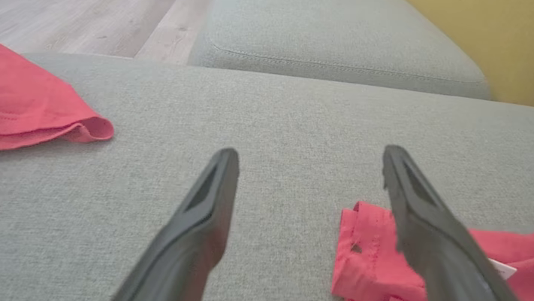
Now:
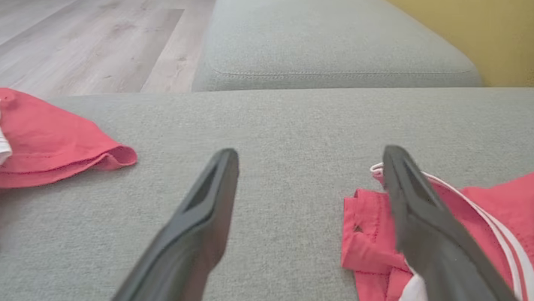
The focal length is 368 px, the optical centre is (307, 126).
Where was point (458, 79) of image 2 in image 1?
[467, 88]
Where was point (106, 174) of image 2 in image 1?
[76, 146]
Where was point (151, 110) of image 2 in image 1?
[138, 79]
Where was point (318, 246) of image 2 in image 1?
[306, 262]
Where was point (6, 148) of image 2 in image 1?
out of view
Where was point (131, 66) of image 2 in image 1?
[128, 29]
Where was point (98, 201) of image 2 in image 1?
[61, 177]
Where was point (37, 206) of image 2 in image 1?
out of view
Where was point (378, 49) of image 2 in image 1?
[389, 46]
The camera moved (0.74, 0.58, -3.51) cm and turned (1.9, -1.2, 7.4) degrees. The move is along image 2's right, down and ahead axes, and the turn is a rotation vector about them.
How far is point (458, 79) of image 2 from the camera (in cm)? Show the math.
Match in image 1: (467, 88)
Lens distortion: small
With the camera's turn undone = (467, 88) rotated by (-1.9, 1.2, -7.4) degrees = (470, 79)
Disparity in x = 470 − 458 = 12 px
Pixels from centre = 470 − 307 = 163 px
Depth = (focal length × move right − pixels from centre × move ahead) / disparity = (368 × 0.74 − 163 × (-3.51)) / 12 = (272.32 − (-572.13)) / 12 = 844.45 / 12 = 70.4 cm
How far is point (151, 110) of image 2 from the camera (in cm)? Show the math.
Match in image 1: (138, 79)
Lens distortion: small
With the camera's turn undone = (138, 79) rotated by (-1.9, 1.2, -7.4) degrees = (144, 113)
Disparity in x = 144 − 151 = -7 px, too small to triangulate
Depth ≈ 42.3 cm
